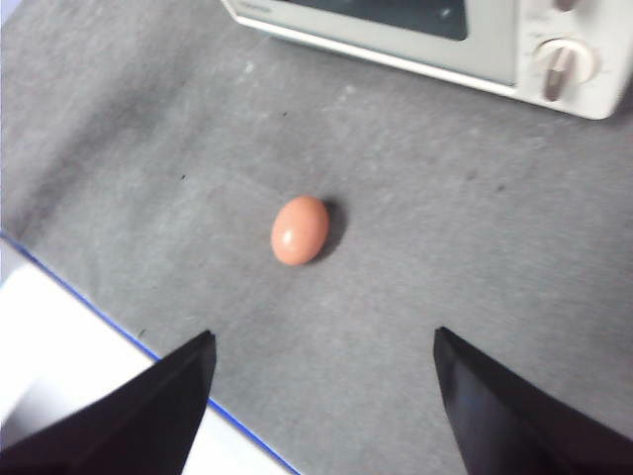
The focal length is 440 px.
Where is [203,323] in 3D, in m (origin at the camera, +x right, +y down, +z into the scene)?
(-0.105, 0.075, 0.387)

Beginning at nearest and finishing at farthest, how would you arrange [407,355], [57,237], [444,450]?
[444,450], [407,355], [57,237]

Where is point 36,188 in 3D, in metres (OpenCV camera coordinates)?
(-0.335, -0.056, 0.521)

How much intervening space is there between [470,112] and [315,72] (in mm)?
160

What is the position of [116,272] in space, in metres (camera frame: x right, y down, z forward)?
(-0.204, 0.036, 0.438)

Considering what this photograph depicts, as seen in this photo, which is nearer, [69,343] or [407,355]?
[407,355]

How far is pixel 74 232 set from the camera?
18.73 inches

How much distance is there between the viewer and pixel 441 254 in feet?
1.109

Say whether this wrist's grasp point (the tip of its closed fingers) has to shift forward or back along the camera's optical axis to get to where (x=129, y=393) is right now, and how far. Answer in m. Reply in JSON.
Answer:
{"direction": "back", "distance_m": 0.037}

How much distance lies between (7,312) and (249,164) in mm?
302

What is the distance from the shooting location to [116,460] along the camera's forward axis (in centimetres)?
7.5

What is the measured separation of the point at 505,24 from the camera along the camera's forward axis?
28.2cm

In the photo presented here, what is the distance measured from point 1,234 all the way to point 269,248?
34.5 cm

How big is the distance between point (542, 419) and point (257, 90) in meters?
0.437

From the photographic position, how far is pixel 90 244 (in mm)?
462

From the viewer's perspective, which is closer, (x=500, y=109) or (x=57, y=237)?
(x=500, y=109)

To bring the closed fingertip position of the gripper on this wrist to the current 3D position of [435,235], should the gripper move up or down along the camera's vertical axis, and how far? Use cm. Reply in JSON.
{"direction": "up", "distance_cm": 3.1}

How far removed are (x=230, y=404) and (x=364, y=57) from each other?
0.316 m

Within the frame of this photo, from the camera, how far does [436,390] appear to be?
0.308 m

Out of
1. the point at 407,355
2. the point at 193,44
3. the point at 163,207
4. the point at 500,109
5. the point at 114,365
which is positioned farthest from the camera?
the point at 193,44

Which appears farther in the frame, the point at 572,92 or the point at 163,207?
the point at 163,207

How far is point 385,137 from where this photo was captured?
0.390 metres

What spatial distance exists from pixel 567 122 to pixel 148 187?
0.388 meters

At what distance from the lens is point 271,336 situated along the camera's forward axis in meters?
0.361

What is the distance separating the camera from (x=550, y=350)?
11.54 inches

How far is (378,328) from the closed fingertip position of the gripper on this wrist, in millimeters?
220

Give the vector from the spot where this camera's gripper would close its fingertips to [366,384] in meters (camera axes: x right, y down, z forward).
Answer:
(0.030, 0.078, 0.201)
